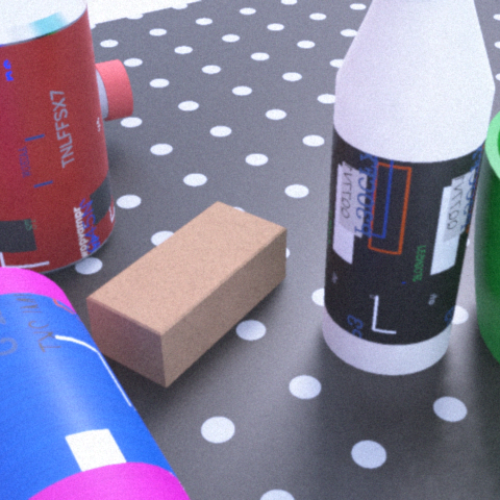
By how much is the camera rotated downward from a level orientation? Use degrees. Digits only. 37
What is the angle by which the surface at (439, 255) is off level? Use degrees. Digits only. 90
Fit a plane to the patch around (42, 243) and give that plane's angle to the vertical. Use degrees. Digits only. 0
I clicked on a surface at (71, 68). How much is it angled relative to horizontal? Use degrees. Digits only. 90
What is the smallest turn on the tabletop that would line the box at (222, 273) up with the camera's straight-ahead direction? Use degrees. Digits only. 36
